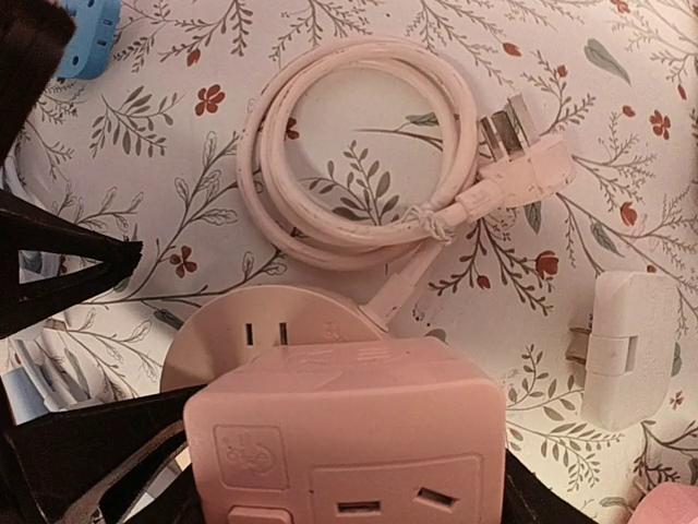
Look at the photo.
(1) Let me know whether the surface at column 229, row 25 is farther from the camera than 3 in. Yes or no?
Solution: Yes.
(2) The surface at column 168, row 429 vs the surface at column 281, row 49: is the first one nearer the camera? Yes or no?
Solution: Yes.
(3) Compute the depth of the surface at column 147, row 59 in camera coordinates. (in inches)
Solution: ~6.6 in.
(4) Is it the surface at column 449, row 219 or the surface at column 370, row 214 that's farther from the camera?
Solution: The surface at column 370, row 214.
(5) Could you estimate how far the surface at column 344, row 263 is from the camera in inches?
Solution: ~5.9 in.
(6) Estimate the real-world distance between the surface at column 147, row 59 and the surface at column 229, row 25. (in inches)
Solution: ~2.0 in.
